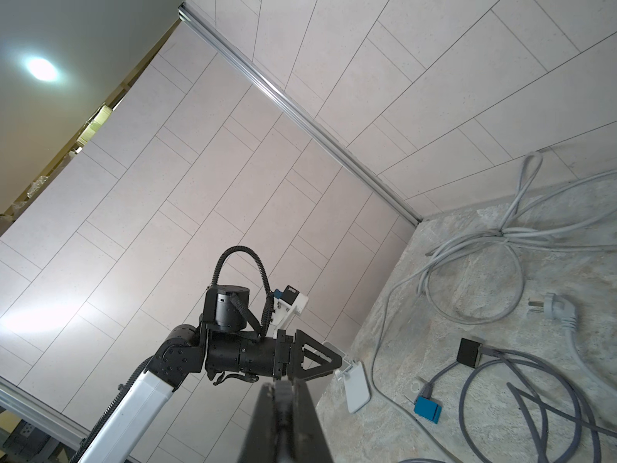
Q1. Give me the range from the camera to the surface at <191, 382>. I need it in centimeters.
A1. around 68.4 cm

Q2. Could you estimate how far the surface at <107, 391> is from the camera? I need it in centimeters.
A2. around 63.4 cm

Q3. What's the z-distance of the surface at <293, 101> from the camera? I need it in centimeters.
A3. around 82.6 cm

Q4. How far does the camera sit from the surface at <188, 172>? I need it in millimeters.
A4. around 750 mm

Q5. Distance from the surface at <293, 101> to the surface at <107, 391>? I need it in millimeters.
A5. around 953 mm

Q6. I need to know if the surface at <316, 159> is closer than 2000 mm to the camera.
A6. yes

